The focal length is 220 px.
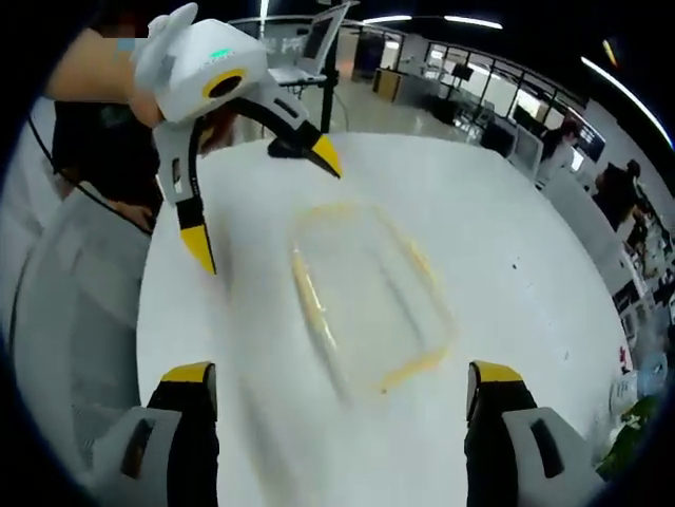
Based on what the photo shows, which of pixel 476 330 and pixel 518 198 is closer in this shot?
pixel 476 330

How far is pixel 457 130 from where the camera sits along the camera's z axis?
334.8 cm

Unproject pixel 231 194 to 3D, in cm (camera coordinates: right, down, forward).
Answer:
(-18.7, -11.1, 34.0)

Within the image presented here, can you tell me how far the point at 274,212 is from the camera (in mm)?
323

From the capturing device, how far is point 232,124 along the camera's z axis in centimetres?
16.8

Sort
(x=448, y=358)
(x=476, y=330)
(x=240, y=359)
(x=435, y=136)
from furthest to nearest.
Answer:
(x=435, y=136), (x=476, y=330), (x=448, y=358), (x=240, y=359)

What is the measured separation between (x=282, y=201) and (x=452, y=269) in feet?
0.925

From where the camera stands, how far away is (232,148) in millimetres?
449

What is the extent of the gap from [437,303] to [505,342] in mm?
124

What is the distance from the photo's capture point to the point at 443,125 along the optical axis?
10.939 ft

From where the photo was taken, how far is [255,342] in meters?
0.208

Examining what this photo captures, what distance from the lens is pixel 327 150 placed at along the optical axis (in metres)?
0.194

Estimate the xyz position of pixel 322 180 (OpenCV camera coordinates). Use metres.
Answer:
(-0.034, -0.144, 0.387)

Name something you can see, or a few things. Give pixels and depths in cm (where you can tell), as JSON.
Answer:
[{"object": "container", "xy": [370, 297], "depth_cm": 25.6}, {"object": "chair", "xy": [62, 317]}]

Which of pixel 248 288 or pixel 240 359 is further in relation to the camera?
pixel 248 288

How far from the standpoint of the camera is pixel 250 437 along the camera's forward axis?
0.148 meters

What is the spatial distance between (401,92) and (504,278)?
478.0 cm

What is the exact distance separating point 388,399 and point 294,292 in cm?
15.6
